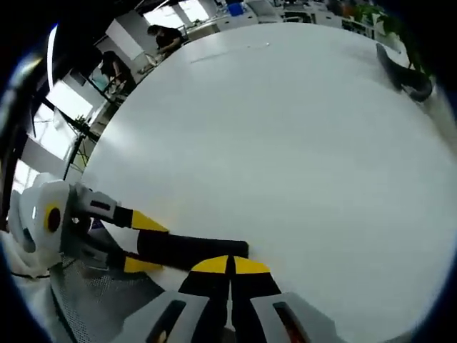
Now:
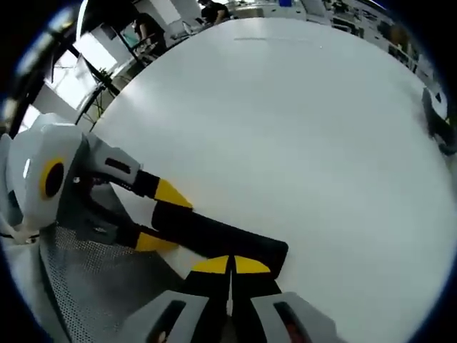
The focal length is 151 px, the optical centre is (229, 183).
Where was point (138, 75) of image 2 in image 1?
[113, 117]
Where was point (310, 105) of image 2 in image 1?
[258, 107]
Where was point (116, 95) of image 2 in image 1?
[96, 141]
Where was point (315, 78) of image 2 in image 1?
[263, 78]
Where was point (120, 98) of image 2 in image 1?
[100, 144]
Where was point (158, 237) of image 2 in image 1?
[144, 260]
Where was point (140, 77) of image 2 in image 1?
[114, 119]
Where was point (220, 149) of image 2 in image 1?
[182, 173]
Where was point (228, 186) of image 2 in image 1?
[193, 204]
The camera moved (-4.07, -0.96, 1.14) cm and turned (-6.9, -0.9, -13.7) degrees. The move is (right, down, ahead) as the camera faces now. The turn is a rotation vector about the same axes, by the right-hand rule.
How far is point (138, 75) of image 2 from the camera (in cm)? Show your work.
Same point in image 1: (113, 117)
Lens distortion: too large to triangulate
Depth ≈ 48.0 cm
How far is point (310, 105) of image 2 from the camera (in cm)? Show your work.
Same point in image 1: (258, 107)
Lens distortion: too large to triangulate
Depth ≈ 16.9 cm
